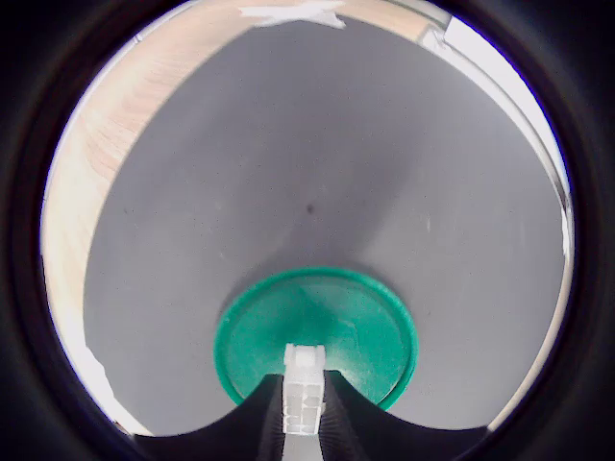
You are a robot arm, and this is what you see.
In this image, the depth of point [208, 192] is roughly 11.2 cm.
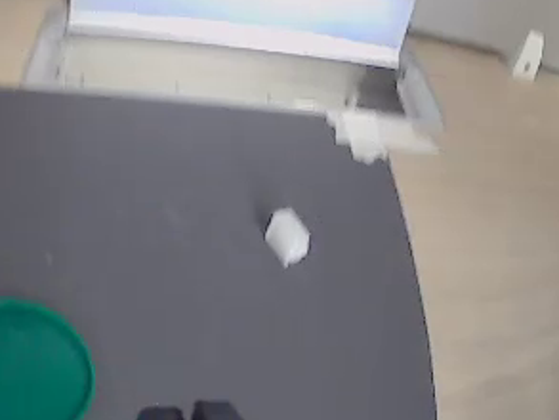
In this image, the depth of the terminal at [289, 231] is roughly 31.5 cm.
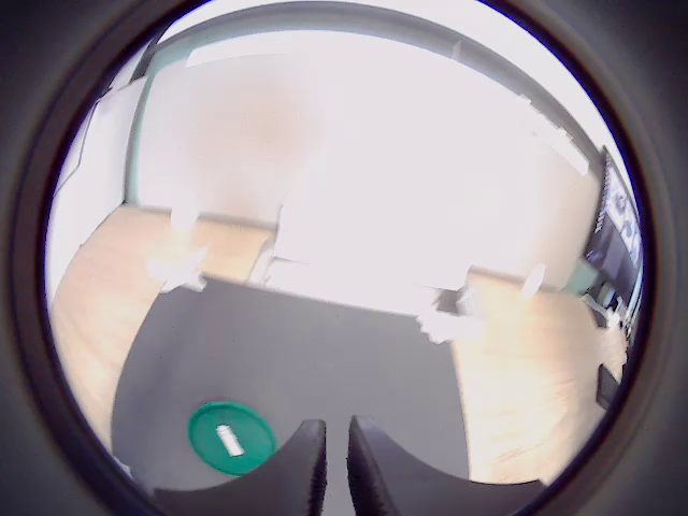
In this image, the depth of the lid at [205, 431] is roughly 19.8 cm.
